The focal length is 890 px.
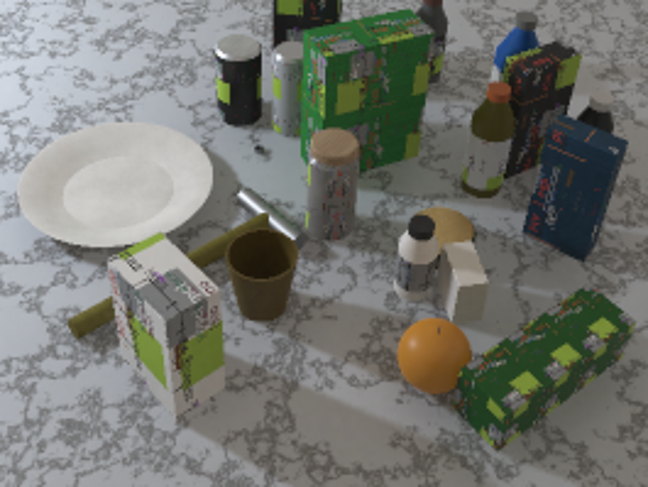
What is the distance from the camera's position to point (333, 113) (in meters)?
1.132

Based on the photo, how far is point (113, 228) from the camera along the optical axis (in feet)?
3.703

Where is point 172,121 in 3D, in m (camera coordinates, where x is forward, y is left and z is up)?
(1.296, 0.222, 0.179)

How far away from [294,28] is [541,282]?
516mm

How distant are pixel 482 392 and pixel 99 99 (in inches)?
29.40

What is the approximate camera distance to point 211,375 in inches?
36.98

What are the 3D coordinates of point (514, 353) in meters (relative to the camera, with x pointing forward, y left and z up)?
(0.935, -0.198, -0.113)

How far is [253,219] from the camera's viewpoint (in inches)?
44.14

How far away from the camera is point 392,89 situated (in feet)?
3.768

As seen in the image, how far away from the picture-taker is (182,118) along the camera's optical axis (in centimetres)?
130.1

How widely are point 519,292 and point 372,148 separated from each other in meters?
0.283

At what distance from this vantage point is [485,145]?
1.139 metres

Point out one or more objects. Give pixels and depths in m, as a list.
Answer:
- bottle (416, 260): 1.019 m
- cup (262, 263): 1.052 m
- jar (331, 184): 1.059 m

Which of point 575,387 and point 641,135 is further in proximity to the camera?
point 641,135

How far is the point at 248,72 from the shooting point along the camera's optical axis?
122.4cm

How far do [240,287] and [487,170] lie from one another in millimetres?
382
